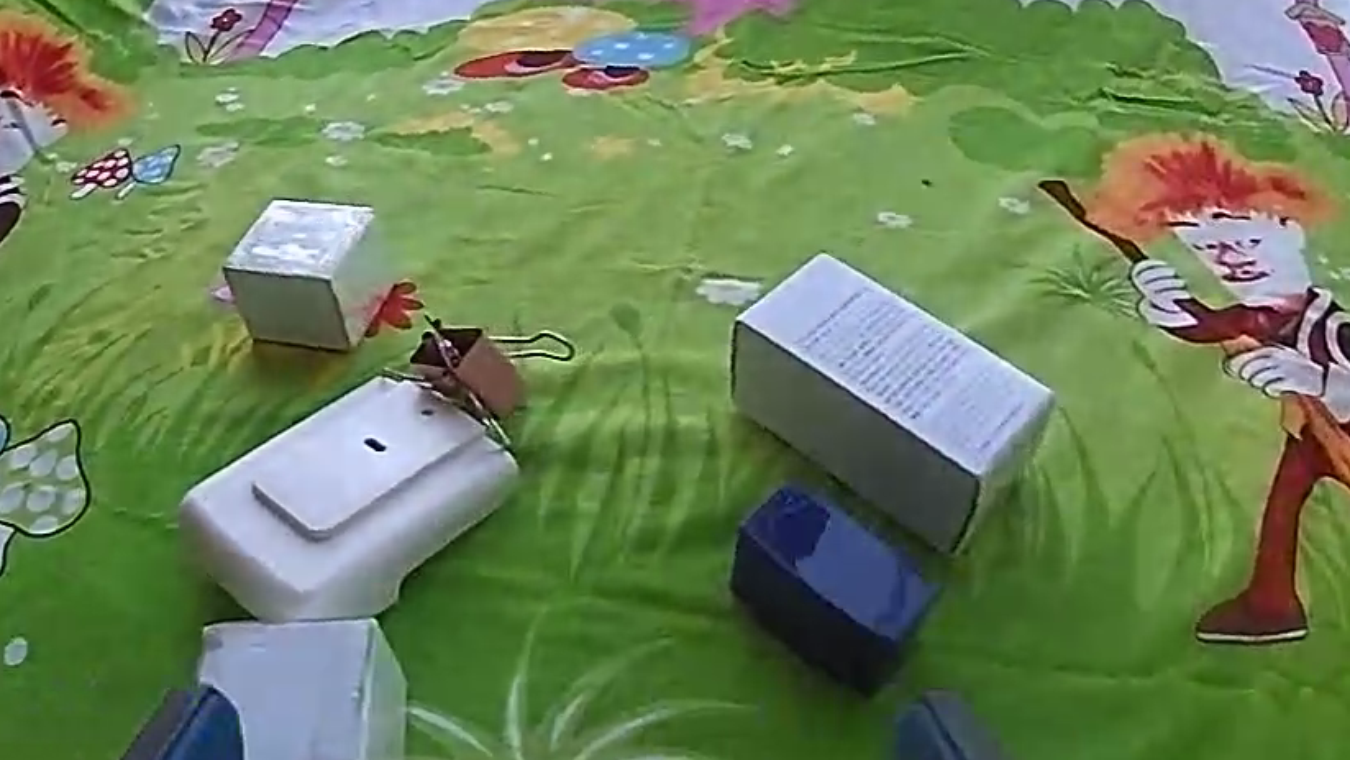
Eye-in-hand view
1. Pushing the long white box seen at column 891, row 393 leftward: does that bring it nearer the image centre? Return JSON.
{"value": "yes"}
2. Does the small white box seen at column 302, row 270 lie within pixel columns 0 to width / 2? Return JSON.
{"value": "yes"}
